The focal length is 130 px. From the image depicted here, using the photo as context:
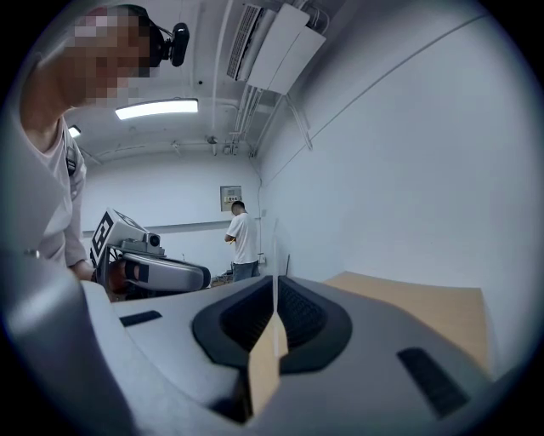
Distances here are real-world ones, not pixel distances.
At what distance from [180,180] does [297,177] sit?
2.223 m

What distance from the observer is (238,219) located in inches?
59.86

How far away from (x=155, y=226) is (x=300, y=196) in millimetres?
2603

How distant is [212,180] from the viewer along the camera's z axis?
2371mm

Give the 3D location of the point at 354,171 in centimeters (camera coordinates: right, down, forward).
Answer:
(58.1, -31.8, 80.7)

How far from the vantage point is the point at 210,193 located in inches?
91.89

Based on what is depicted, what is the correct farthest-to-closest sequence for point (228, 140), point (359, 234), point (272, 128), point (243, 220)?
point (228, 140)
point (272, 128)
point (243, 220)
point (359, 234)

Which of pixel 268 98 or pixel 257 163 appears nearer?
pixel 268 98

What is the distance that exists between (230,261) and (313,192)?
2035mm

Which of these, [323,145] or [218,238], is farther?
[218,238]

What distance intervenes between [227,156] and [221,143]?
37.9 centimetres

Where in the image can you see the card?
(274, 248)

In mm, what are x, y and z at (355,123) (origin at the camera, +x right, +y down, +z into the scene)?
(587, -661, 713)

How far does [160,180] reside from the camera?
1987 mm

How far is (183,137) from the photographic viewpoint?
1855mm

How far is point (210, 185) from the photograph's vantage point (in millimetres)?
2346

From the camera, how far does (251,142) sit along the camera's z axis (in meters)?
2.356

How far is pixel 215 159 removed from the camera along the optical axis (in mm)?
2416
